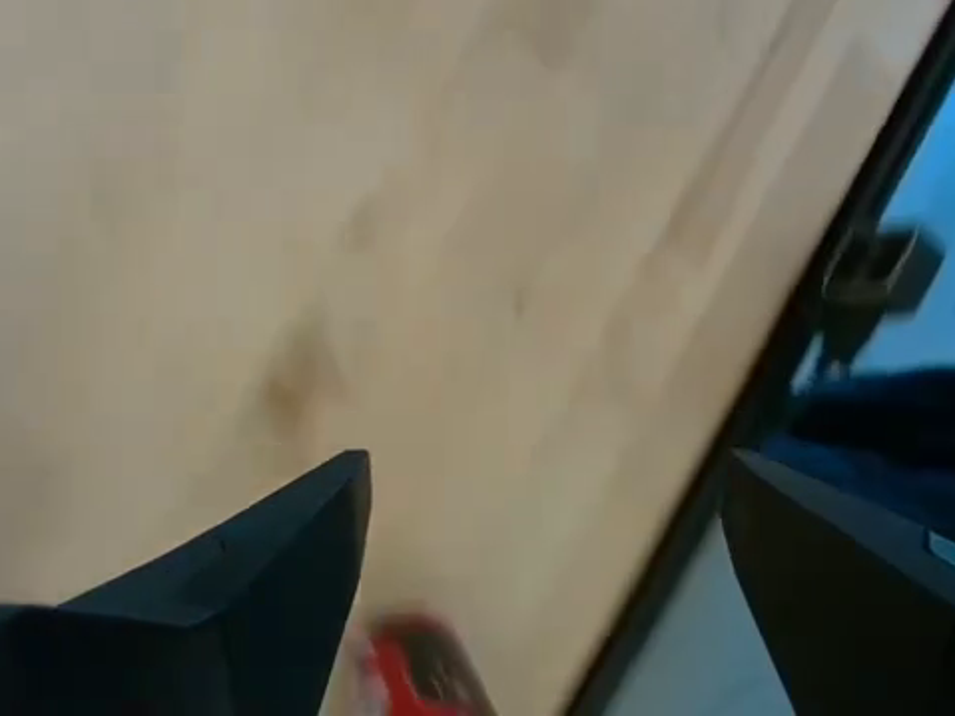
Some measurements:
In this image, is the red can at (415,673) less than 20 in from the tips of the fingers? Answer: Yes.
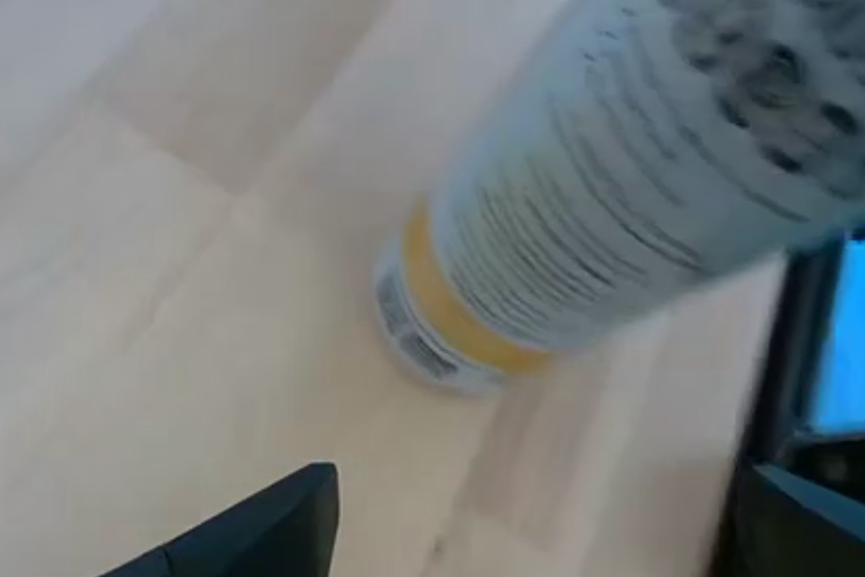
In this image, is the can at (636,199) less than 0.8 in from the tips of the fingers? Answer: No.
